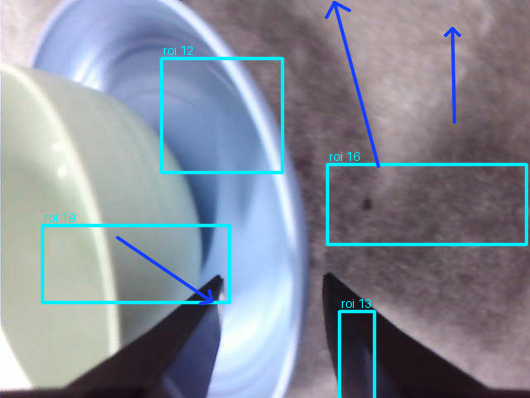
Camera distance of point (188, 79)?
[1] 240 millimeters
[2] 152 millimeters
[2] 152 millimeters
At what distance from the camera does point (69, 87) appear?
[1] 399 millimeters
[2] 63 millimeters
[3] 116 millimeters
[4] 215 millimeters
[3] 116 millimeters
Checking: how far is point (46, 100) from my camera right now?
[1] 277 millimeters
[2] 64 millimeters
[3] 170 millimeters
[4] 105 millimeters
[4] 105 millimeters
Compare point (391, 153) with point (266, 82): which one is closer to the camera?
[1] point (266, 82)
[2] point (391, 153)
[2] point (391, 153)
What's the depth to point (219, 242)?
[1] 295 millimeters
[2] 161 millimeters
[2] 161 millimeters
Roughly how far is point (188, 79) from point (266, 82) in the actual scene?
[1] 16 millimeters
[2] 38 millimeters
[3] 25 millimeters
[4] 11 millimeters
[2] 38 millimeters
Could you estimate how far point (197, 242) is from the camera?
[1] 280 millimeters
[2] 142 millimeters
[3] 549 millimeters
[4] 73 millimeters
[2] 142 millimeters
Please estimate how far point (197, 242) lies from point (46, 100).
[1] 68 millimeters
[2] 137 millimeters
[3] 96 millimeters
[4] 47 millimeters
[1] 68 millimeters
